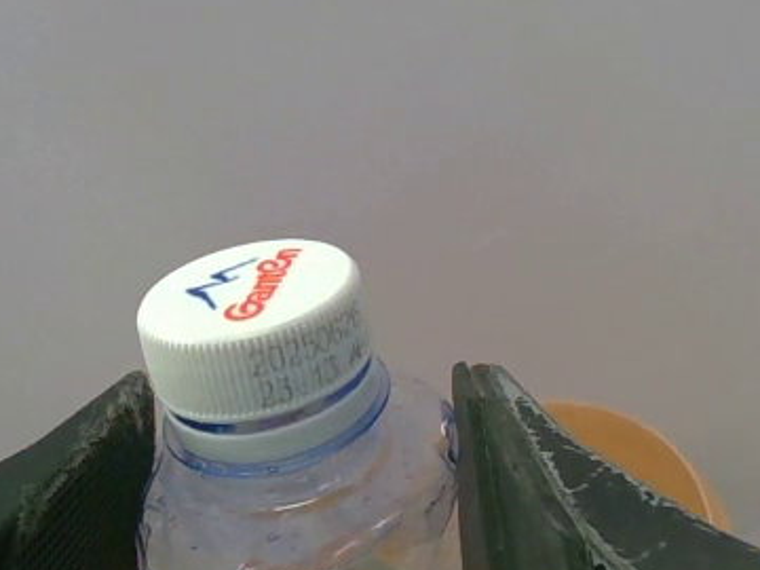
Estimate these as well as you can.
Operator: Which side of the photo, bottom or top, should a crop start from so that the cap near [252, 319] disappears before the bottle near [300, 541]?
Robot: Top
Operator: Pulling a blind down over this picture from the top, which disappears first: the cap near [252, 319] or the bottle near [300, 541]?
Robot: The cap
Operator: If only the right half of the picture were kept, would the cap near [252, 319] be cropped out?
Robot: Yes
